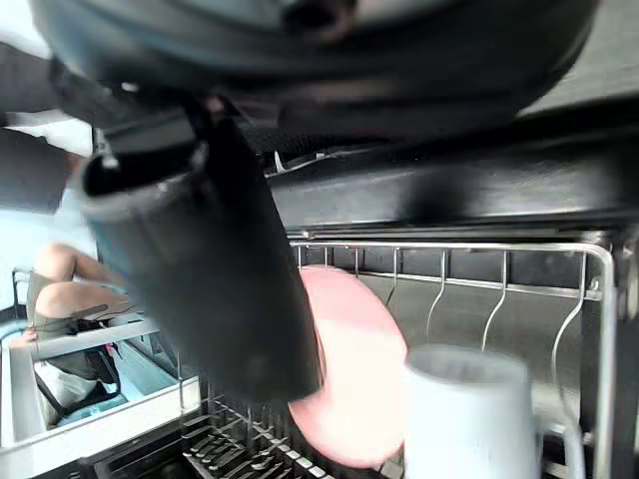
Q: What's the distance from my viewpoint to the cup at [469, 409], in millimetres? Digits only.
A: 162
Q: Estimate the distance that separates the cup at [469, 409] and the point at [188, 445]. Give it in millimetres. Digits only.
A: 456
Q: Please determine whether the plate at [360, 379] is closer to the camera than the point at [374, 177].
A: no
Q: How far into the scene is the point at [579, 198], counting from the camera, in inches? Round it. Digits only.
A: 5
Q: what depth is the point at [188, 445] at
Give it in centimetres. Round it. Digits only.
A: 45
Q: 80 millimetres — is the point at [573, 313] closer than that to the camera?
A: no
